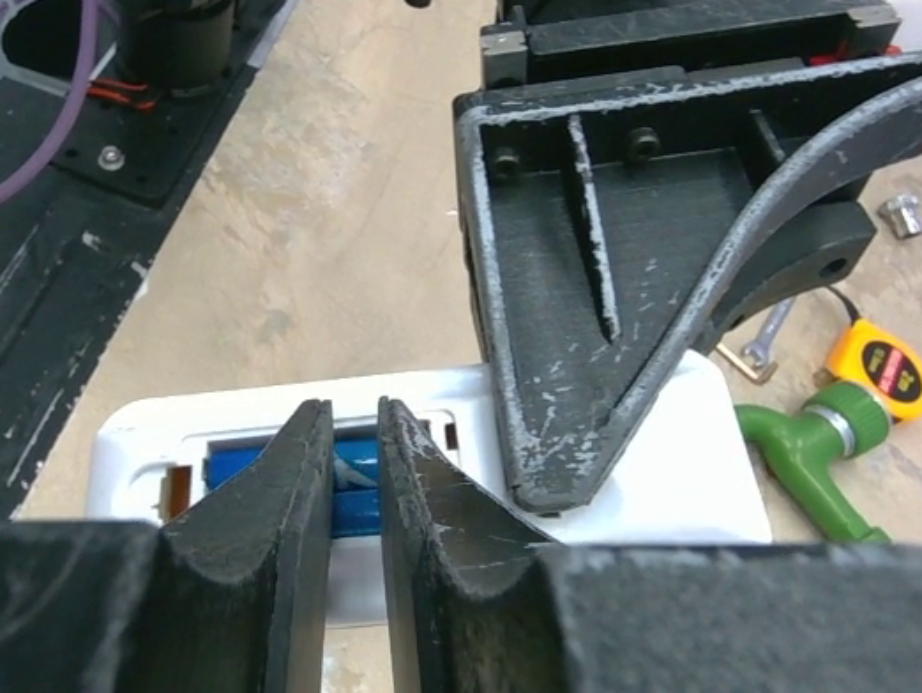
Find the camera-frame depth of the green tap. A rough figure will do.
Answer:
40 cm
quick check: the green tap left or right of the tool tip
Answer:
right
